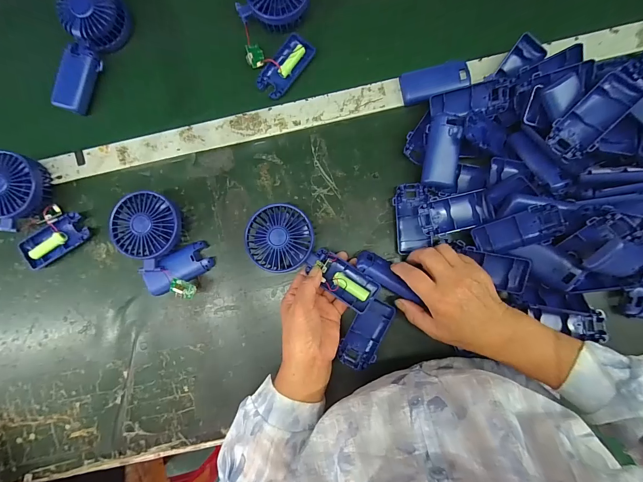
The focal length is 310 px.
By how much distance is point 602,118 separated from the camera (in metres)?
0.343

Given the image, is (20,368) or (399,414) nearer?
(399,414)

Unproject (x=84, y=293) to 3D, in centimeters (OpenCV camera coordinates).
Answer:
(-33.4, 7.3, 43.9)

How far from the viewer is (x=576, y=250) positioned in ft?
1.197

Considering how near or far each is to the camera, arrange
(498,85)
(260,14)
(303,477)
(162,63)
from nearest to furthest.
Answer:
(303,477)
(498,85)
(260,14)
(162,63)

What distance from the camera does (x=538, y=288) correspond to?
0.394 meters

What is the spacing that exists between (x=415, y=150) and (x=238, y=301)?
1.038 feet

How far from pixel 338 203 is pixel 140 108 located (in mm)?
439

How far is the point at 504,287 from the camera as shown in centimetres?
39.4

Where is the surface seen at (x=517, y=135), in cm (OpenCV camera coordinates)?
(25.1, -13.5, 39.9)

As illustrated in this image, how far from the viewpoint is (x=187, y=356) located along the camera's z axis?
1.413 ft

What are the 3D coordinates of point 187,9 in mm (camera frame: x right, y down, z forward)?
(-224, -388, 521)

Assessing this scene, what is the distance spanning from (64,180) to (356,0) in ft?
1.811

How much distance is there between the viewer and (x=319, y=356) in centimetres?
35.3

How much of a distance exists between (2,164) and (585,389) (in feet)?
2.330

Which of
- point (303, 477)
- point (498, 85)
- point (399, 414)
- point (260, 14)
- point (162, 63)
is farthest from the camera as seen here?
point (162, 63)

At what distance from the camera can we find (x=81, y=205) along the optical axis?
439 mm

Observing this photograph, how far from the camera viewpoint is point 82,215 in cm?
43.7

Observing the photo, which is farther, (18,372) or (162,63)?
(162,63)

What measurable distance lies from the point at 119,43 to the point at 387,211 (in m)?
0.459

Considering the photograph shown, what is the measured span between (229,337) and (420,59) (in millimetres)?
576

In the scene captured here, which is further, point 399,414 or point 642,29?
point 642,29

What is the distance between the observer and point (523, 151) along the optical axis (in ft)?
1.304
